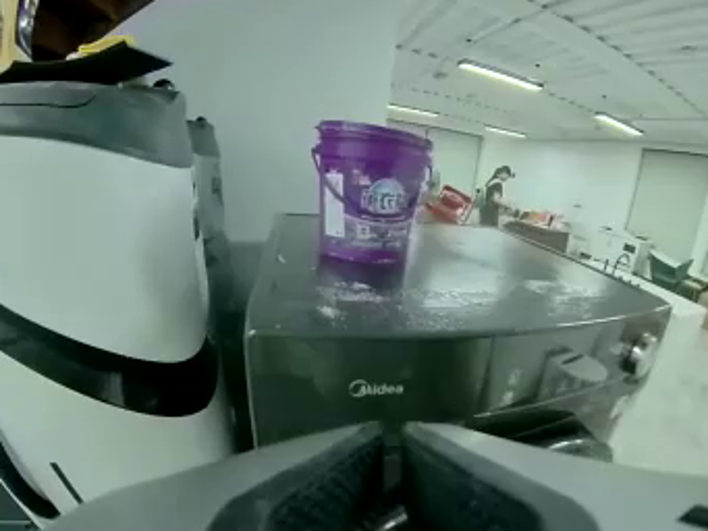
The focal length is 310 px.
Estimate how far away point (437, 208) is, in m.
0.949
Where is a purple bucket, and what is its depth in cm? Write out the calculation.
Location: (374, 169)
Opposite edges: (320, 185), (416, 204)
Apparent span = √((416 − 320)² + (204 − 185)²) = 98 px
True span ≈ 13.2 cm
Distance from the camera = focal length × true span ÷ apparent span = 310 × 13.2 ÷ 98 = 41.8 cm
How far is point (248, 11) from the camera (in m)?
1.201
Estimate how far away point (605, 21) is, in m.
2.059
